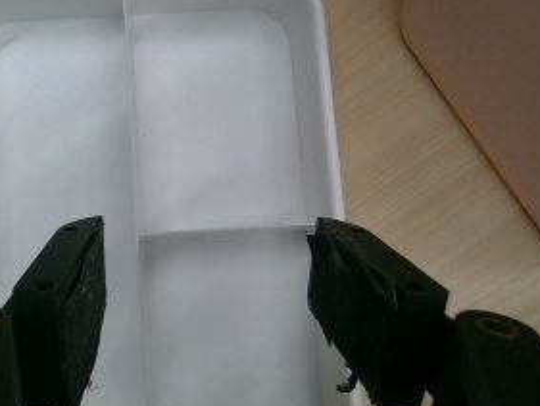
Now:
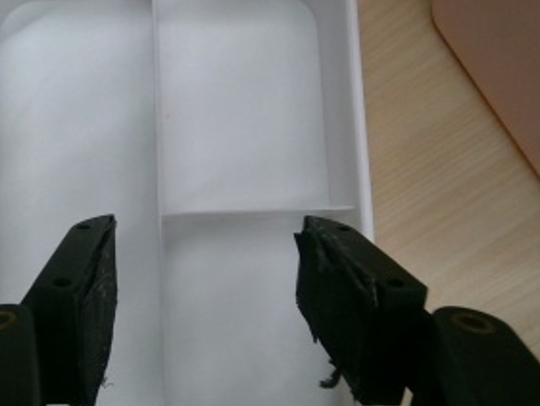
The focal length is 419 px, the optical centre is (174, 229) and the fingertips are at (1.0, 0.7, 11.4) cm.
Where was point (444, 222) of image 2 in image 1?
[418, 232]
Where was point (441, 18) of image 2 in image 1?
[409, 33]
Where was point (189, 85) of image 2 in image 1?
[163, 102]
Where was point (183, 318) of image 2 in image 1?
[165, 333]
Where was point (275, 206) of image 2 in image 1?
[253, 223]
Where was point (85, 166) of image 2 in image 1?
[63, 183]
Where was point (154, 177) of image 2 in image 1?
[132, 195]
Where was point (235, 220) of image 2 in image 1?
[214, 236]
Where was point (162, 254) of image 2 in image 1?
[142, 271]
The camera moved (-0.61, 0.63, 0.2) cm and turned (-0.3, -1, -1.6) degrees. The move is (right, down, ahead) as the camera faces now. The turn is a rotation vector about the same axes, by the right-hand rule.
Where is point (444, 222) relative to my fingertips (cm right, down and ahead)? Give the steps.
Match in image 1: (418, 232)
Lens distortion: small
With the camera's turn undone = (418, 232) rotated by (0.3, 1, 1.6) degrees = (428, 237)
Shift in x = 428 − 444 = -16 px
Pixels from centre = 428 − 174 = 254 px
Depth = (focal length × move right − pixels from centre × move ahead) / shift = (419 × (-0.61) − 254 × 0.2) / (-16) = (-255.59 − 50.8) / (-16) = -306.39 / (-16) = 19.1 cm
Right of the camera = (x − centre x) × depth / focal length = (444 − 174) × 19.1 / 419 = 12.3 cm
Down from the camera = (y − centre y) × depth / focal length = (222 − 229) × 19.1 / 419 = -0.3 cm
Offset = (right, down, depth) − fingertips = (12.3, -0.3, 19.1) − (1.0, 0.7, 11.4) = (11.3, -1.0, 7.7) cm
Between the fingers? no
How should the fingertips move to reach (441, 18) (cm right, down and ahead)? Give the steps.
Match in image 1: (409, 33)
Lens distortion: small
With the camera's turn undone = (409, 33) rotated by (0.3, 1, 1.6) degrees = (425, 35)
Shift in y = 35 − 18 = 17 px
Pixels from centre = 35 − 229 = -194 px
Depth = (focal length × move down − pixels from centre × move ahead) / shift = (419 × 0.63 − (-194) × 0.2) / 17 = (263.97 − (-38.8)) / 17 = 302.77 / 17 = 17.8 cm
Right of the camera ≈ 11.5 cm
Down from the camera ≈ -9.1 cm
Offset = (right, down, depth) − fingertips = (11.5, -9.1, 17.8) − (1.0, 0.7, 11.4) = (10.5, -9.8, 6.4) cm
Between the fingers? no
